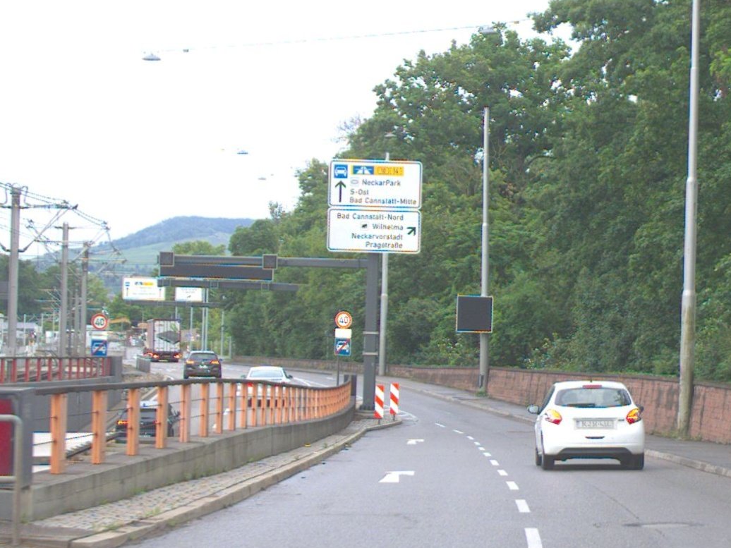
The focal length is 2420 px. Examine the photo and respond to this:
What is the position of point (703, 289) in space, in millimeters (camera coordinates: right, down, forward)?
(10077, 447, 71714)

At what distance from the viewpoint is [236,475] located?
99.3ft

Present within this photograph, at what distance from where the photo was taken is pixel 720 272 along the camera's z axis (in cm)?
7135

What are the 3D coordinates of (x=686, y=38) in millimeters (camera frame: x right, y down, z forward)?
(10419, -7595, 78181)

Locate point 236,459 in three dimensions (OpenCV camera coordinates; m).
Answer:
(-1.76, 2.52, 33.09)

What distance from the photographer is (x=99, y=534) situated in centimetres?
2070

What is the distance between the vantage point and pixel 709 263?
72.2 metres

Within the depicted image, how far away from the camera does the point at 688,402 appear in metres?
71.9

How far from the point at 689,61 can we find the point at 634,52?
1.77 metres

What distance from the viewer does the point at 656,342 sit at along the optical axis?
7663 cm

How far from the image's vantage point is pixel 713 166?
74.8m

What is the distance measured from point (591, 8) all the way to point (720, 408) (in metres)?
17.8

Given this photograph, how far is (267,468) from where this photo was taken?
35.0 metres

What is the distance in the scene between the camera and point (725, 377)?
2678 inches
